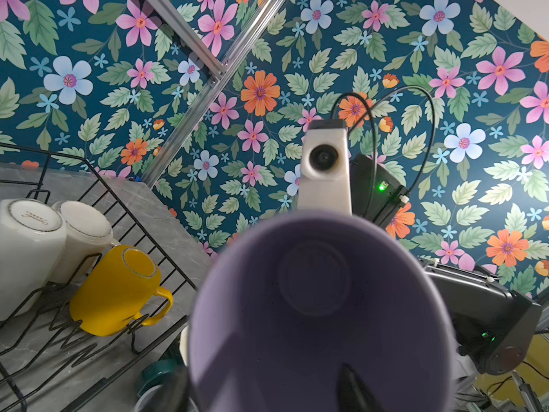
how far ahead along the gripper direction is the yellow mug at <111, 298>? 204mm.
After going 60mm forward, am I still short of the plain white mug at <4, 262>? Yep.
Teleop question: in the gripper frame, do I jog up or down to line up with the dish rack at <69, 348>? Down.
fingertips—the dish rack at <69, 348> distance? 371mm.
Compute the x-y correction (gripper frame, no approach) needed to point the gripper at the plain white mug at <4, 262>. Left: 250mm / down: 52mm.
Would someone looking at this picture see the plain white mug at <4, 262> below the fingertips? Nope.
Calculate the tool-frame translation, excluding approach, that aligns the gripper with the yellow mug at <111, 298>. Left: 191mm / down: 134mm.
